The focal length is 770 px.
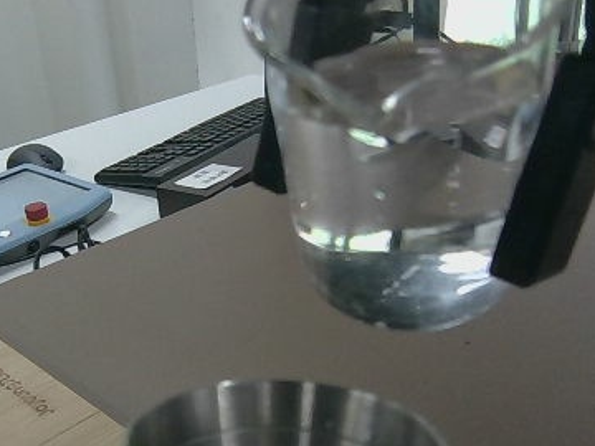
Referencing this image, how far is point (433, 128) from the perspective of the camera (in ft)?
0.383

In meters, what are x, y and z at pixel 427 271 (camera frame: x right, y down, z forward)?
(0.022, 0.008, 0.132)

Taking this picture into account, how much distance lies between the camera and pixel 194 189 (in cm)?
92.0

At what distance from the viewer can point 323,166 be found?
0.414 feet

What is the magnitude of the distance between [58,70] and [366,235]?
2.713 metres

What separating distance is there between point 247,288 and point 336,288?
46.8cm

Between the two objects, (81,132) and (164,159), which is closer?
(164,159)

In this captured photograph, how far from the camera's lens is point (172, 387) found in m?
0.489

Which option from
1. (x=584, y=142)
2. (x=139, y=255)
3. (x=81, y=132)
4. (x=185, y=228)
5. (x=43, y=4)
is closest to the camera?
(x=584, y=142)

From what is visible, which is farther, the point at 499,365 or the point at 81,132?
the point at 81,132

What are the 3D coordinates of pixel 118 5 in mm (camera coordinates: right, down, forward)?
(-564, -682, 2439)

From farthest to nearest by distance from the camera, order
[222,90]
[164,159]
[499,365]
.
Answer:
[222,90] → [164,159] → [499,365]

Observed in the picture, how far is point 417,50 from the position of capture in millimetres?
120

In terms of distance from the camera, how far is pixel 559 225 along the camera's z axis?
129 mm

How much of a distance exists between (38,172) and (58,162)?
8.0cm

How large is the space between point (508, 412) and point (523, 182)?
362 mm

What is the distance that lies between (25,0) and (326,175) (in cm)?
275.5

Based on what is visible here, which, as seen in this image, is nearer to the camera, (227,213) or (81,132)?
(227,213)

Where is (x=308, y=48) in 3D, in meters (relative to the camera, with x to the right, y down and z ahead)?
(0.001, -0.028, 0.128)

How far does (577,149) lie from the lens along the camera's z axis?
0.408 ft

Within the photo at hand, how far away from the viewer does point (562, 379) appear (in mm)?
487

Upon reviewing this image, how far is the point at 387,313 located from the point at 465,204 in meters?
0.028

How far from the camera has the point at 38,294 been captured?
0.612m
